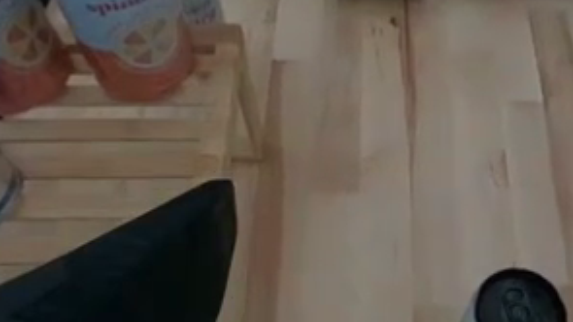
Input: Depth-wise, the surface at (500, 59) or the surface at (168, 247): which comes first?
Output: The surface at (168, 247) is nearer the lens.
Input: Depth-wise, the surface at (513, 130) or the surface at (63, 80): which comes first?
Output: The surface at (63, 80) is nearer the lens.
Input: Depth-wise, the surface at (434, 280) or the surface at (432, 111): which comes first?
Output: The surface at (434, 280) is nearer the lens.
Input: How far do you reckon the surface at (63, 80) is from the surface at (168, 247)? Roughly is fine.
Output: Best guess: 0.38 m.
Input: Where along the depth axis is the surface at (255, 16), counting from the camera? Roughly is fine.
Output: 0.69 m.
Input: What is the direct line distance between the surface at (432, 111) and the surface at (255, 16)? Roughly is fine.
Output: Roughly 0.22 m.
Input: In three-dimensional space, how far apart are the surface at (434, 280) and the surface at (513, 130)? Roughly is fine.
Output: About 0.17 m.
